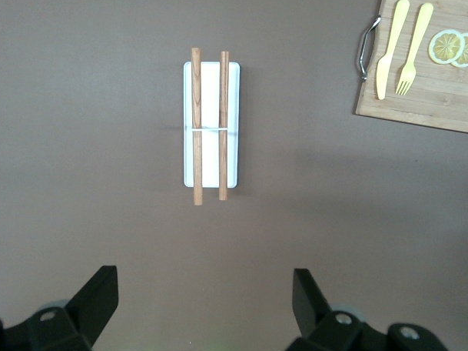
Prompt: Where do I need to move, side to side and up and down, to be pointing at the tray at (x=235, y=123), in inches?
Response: right: 1.2 inches, up: 4.7 inches

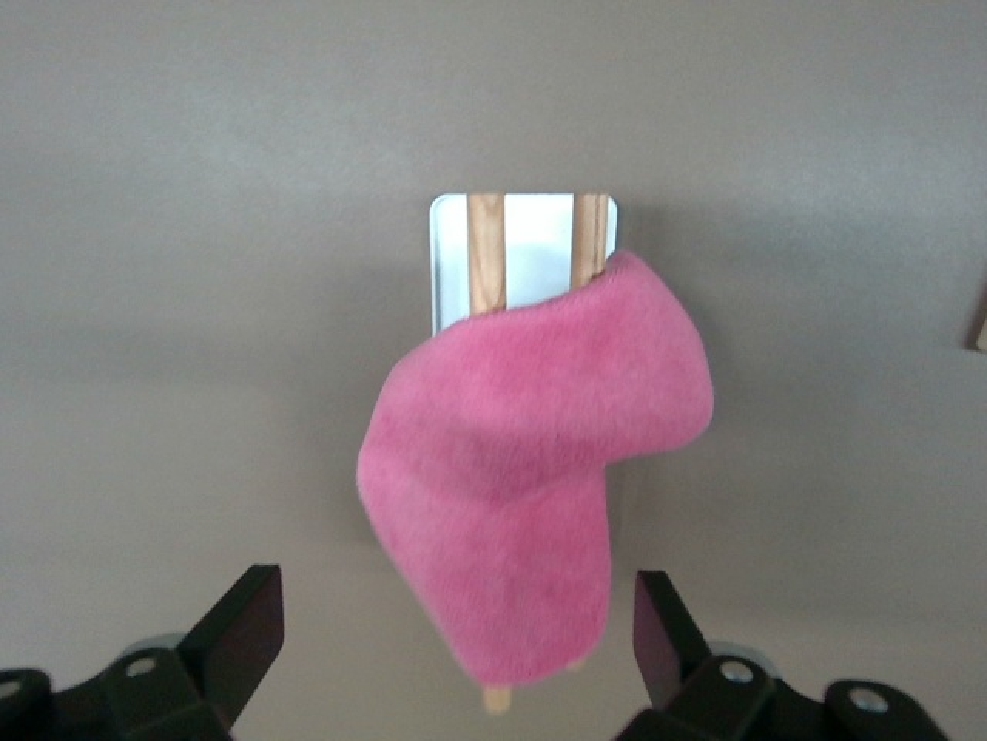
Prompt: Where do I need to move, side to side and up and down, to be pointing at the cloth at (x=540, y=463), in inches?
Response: right: 1.1 inches, up: 0.7 inches

